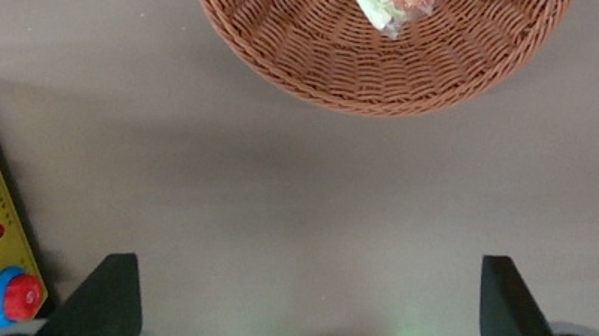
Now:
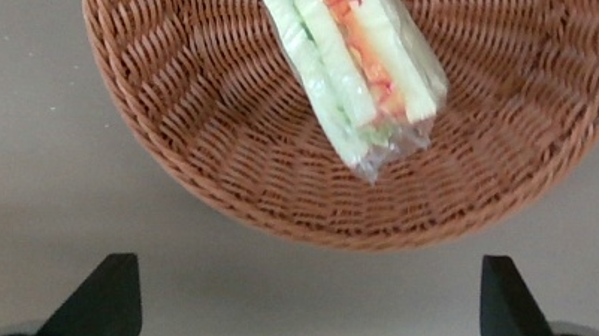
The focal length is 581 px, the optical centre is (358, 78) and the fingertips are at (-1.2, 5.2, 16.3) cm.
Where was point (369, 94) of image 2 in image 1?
out of view
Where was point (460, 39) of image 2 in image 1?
out of view
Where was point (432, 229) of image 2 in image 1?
[434, 97]
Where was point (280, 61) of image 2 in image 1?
out of view
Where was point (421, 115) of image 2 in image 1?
out of view
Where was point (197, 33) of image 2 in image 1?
out of view
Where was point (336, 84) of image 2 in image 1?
out of view
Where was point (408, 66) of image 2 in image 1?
out of view
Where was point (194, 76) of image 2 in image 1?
out of view
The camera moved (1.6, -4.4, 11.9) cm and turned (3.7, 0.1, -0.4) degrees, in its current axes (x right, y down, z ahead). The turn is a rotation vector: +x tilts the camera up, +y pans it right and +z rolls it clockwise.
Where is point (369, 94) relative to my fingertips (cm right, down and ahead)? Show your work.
Match in image 1: out of view, so can't triangulate
Depth by eye: about 24.2 cm
Right of the camera = (x - centre x) * depth / focal length = (369 - 358) * 24.2 / 581 = 0.5 cm
Down from the camera = (y - centre y) * depth / focal length = (94 - 78) * 24.2 / 581 = 0.7 cm
From the fingertips = (right, down, depth) - fingertips = (0.5, 0.7, 24.2) - (-1.2, 5.2, 16.3) = (1.7, -4.5, 7.9) cm
Is that point where the fingertips would close? no
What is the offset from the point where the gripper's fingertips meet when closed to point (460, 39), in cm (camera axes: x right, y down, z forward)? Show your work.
Match in image 1: out of view, so can't triangulate
Depth by eye: about 34.5 cm
Right of the camera = (x - centre x) * depth / focal length = (460 - 358) * 34.5 / 581 = 6.1 cm
Down from the camera = (y - centre y) * depth / focal length = (39 - 78) * 34.5 / 581 = -2.3 cm
From the fingertips = (right, down, depth) - fingertips = (6.1, -2.3, 34.5) - (-1.2, 5.2, 16.3) = (7.3, -7.5, 18.2) cm
Is that point where the fingertips would close? no
